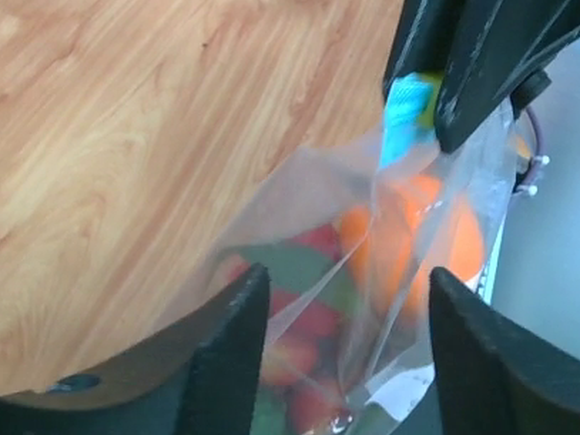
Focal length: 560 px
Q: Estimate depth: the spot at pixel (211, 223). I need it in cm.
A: roughly 41.1 centimeters
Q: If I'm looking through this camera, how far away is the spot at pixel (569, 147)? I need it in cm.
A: roughly 54.5 centimeters
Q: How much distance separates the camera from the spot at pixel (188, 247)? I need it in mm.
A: roughly 399 millimeters
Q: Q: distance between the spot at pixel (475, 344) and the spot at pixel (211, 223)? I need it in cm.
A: roughly 33.1 centimeters
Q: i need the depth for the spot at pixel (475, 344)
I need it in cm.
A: roughly 9.2 centimeters
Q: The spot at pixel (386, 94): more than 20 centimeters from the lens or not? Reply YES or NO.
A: NO
